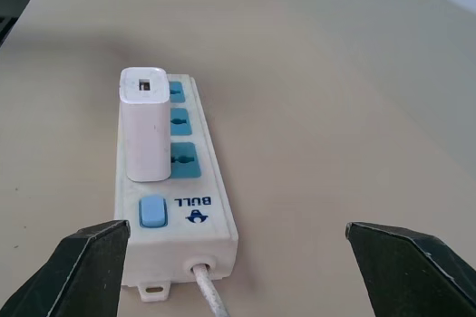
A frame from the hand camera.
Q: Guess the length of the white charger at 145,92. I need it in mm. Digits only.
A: 58
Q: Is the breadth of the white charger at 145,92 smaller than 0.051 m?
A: yep
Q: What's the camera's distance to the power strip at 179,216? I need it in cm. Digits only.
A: 17.5
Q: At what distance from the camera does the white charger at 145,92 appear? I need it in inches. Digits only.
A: 6.5
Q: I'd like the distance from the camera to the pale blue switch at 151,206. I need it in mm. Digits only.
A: 174
